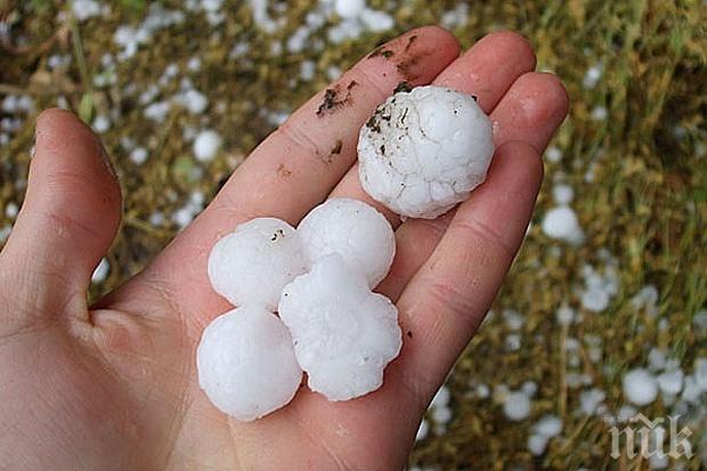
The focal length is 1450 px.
nearest to cam (the ice ball at (340, 330)|pixel (573, 302)) - The ice ball at (340, 330).
nearest to cam (pixel (299, 67)|pixel (399, 139)) - Pixel (399, 139).
depth at pixel (357, 294) - 0.347 m.
distance from pixel (399, 139) to the ice ball at (340, 330) - 0.053 m.
